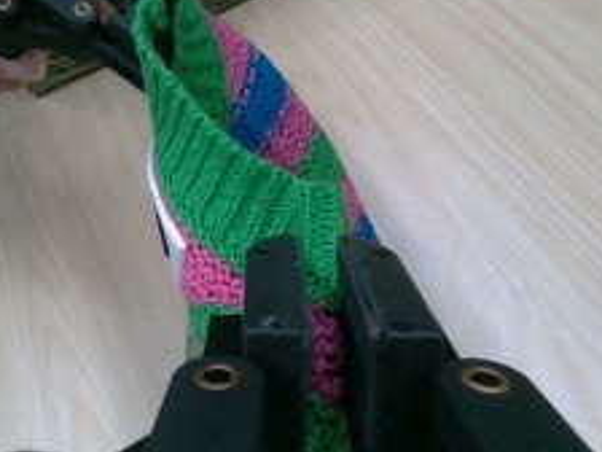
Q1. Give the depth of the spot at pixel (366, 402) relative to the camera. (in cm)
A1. 7.7 centimetres.

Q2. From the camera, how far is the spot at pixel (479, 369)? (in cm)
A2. 7.1 centimetres.

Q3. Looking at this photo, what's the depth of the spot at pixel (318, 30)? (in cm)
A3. 36.4 centimetres.

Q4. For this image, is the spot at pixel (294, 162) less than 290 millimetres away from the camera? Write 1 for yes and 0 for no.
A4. 1

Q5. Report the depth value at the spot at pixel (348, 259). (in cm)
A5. 9.6 centimetres.

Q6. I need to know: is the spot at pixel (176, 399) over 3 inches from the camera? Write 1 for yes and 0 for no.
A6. 0

